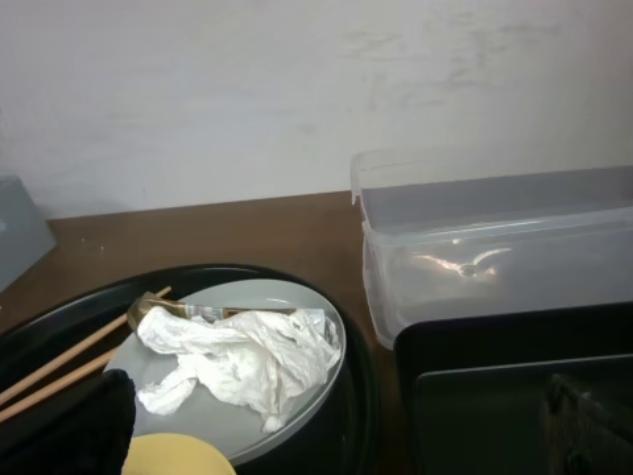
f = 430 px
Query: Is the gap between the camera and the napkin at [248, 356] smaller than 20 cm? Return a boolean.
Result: False
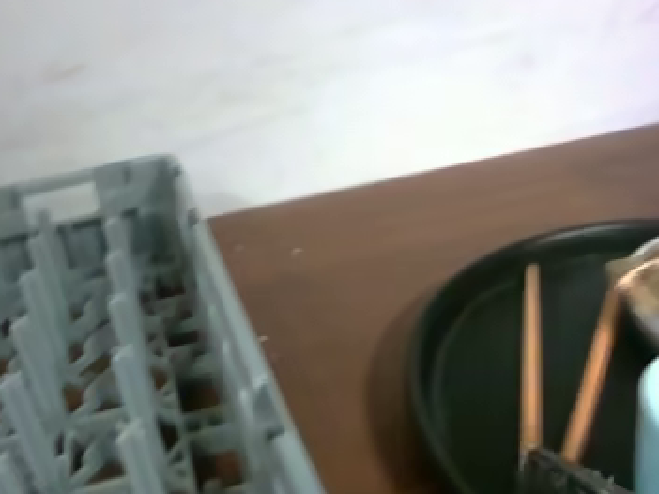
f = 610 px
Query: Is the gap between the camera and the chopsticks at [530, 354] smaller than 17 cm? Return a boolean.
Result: False
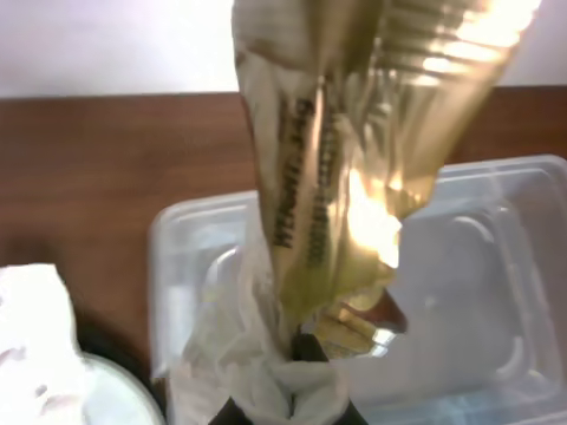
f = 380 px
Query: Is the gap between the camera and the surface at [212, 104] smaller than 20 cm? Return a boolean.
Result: False
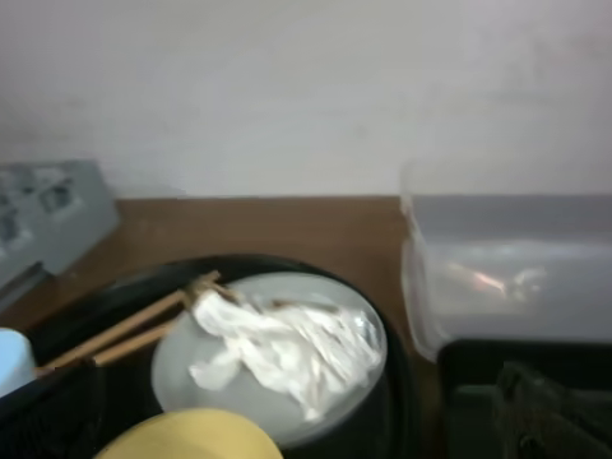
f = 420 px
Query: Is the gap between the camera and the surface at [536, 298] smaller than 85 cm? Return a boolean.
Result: True
